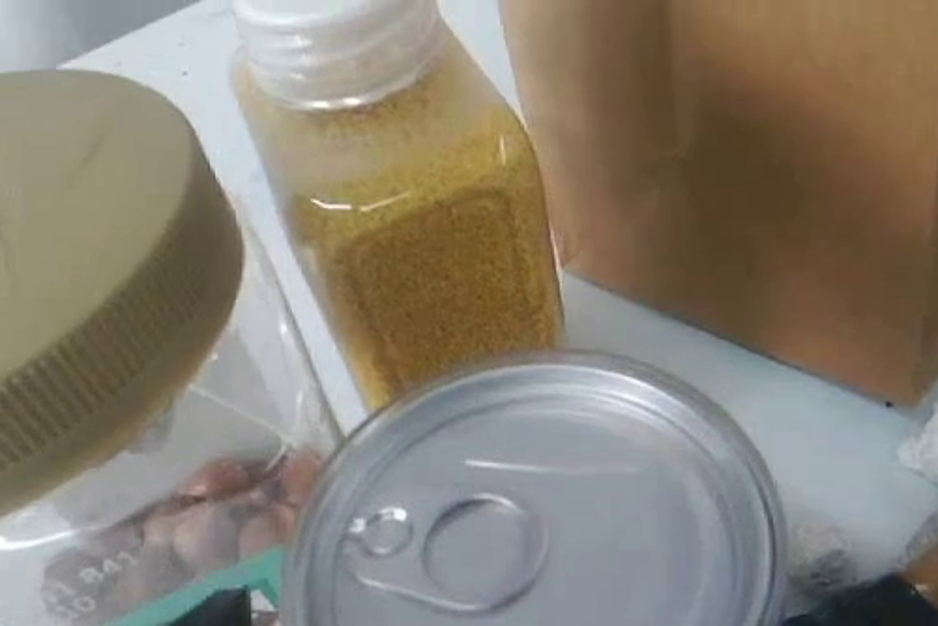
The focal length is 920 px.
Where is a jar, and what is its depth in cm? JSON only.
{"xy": [399, 163], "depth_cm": 18.6}
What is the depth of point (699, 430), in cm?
14.3
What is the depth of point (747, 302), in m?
0.29
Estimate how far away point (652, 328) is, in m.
0.32
